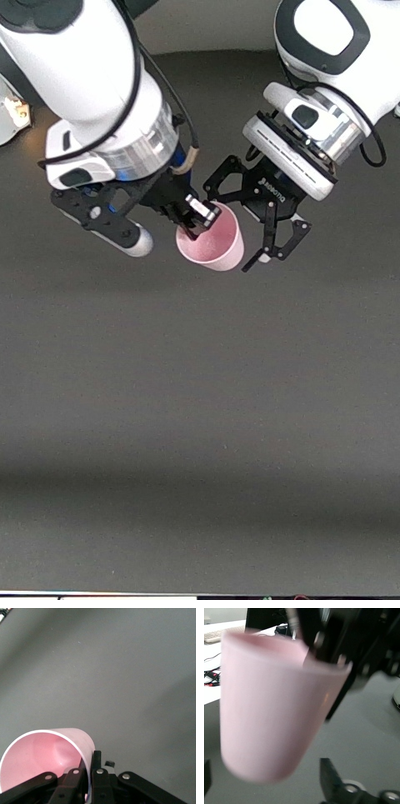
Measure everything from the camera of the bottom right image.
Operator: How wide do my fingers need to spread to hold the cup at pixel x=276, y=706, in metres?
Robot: Around 0.087 m across.
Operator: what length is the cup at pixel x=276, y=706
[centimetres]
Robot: It measures roughly 13.9 cm.
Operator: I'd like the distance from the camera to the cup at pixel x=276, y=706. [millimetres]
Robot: I'd say 138 mm.
